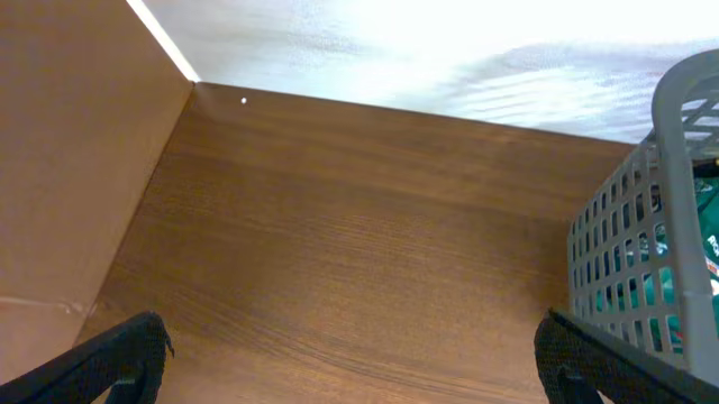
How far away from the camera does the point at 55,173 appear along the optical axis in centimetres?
47.2

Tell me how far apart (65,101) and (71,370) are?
55.3 cm

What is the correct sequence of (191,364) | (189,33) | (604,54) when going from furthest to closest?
(189,33) > (191,364) > (604,54)

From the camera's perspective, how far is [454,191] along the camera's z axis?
56.3 centimetres

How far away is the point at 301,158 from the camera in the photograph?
61.1 cm

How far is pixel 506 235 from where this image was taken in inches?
20.84

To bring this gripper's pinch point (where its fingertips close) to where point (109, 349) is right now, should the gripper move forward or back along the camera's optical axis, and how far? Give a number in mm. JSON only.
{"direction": "back", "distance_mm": 23}

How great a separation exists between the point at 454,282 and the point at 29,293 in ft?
1.84

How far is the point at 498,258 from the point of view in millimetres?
518

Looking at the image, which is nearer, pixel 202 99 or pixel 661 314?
pixel 661 314

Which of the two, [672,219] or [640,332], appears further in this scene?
[640,332]

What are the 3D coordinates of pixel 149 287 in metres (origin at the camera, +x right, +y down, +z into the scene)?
(-0.324, 0.130, 0.555)

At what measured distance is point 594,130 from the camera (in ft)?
1.82

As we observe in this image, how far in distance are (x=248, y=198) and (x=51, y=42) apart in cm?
31.3

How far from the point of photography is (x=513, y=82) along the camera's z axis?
50.2cm

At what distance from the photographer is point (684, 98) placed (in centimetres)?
26.3

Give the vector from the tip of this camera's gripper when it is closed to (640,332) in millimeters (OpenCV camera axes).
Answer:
(230, 73, 201)

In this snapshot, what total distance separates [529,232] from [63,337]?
0.69m

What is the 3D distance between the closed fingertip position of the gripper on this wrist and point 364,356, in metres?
0.43

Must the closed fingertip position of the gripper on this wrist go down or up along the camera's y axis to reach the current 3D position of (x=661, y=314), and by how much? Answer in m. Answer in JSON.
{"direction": "down", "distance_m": 0.047}

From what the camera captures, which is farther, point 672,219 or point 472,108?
point 472,108

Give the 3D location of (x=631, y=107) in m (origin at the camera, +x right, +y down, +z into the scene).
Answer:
(0.368, -0.131, 0.491)

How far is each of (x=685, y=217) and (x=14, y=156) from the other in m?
0.65

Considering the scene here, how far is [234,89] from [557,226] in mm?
600

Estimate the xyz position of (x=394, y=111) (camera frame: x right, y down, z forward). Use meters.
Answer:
(0.057, -0.157, 0.627)

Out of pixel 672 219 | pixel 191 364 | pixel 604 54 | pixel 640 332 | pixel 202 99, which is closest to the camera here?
pixel 672 219

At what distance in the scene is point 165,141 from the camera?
65.4 centimetres
